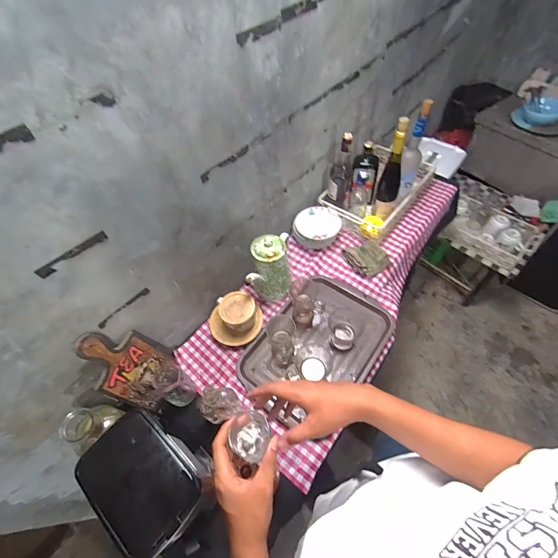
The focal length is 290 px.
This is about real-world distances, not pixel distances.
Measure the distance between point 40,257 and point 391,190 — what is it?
0.928 meters

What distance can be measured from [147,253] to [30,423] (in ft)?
1.429

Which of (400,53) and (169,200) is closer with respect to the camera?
(169,200)

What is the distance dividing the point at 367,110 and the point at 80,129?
3.148ft

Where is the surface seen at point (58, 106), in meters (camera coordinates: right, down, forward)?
(-0.295, -0.231, 0.387)

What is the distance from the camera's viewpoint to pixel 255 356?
83.1 centimetres

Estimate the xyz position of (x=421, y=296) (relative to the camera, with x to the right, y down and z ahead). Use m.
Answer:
(0.864, 0.106, 1.749)

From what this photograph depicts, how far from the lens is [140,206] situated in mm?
549

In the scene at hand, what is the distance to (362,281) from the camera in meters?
0.932

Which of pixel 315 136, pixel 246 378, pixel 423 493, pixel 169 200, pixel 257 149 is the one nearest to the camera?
pixel 423 493

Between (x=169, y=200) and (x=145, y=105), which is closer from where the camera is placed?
(x=145, y=105)

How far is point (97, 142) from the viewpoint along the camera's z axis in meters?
0.441

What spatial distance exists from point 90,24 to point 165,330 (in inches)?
25.35

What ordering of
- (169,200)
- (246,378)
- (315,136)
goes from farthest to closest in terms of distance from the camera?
(315,136) > (246,378) > (169,200)

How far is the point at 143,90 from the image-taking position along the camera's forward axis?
45.6 centimetres

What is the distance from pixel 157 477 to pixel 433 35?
167.7 centimetres

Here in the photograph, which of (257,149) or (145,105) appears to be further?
(257,149)

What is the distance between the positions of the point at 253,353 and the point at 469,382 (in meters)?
1.273

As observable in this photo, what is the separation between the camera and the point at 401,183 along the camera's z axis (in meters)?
0.947

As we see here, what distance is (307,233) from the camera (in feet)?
3.165

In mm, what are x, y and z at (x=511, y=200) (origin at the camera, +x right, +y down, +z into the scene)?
(1225, -411, 1523)

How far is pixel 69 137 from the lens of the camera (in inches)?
16.22

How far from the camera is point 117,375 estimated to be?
2.184 feet
